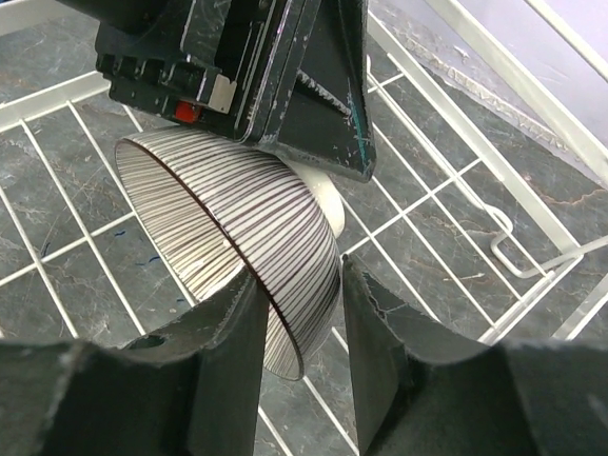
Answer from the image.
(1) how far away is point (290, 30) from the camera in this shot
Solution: 0.104 metres
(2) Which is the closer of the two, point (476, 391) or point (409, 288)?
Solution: Point (476, 391)
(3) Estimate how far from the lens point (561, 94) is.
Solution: 0.323 metres
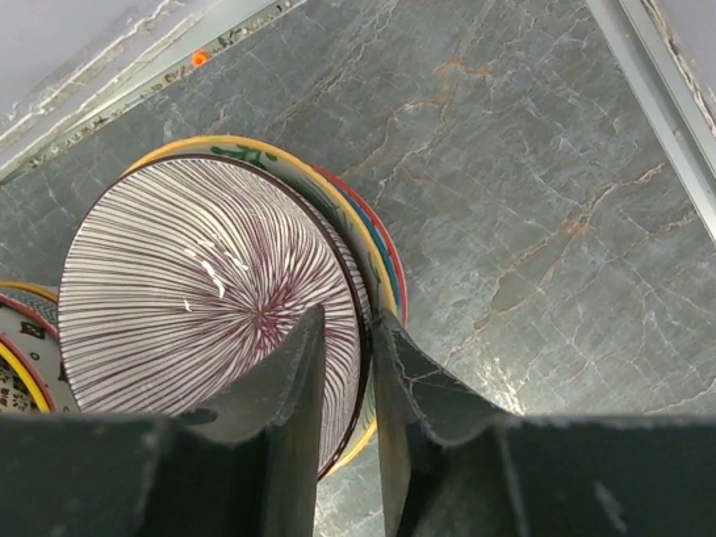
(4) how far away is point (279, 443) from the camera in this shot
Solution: 0.067 metres
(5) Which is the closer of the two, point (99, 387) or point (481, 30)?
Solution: Point (99, 387)
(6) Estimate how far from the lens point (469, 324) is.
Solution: 0.262 metres
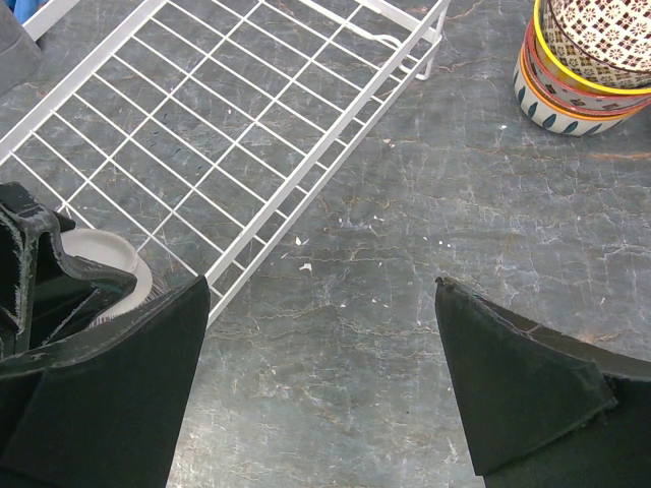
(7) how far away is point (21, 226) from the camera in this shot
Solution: 0.117 metres
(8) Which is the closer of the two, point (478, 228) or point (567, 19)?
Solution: Point (567, 19)
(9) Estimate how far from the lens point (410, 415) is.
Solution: 0.306 metres
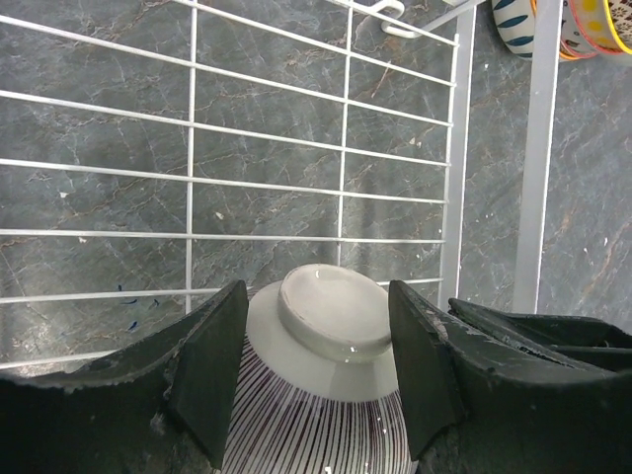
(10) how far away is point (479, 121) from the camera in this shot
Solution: 0.338 metres
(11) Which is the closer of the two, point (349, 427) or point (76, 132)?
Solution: Point (349, 427)
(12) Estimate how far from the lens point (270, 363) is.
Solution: 0.138 metres
